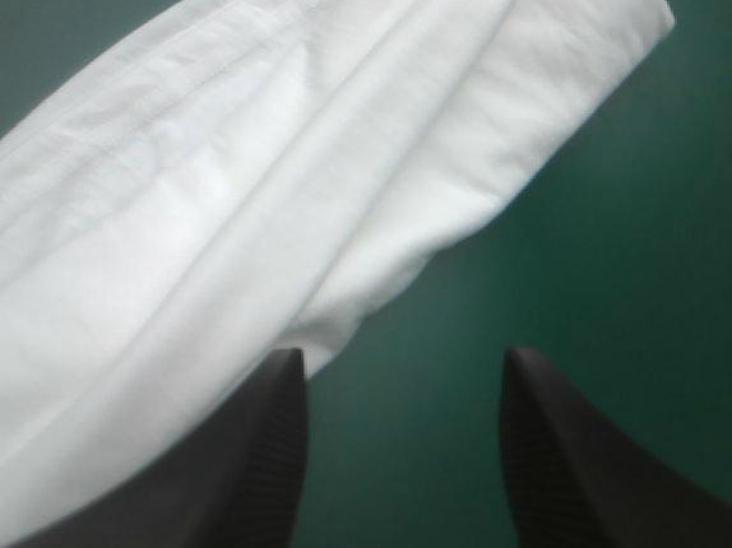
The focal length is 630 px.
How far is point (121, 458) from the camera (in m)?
0.201
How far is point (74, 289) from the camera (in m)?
0.211
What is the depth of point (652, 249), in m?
0.320
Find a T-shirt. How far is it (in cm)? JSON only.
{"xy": [256, 158], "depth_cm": 24.9}
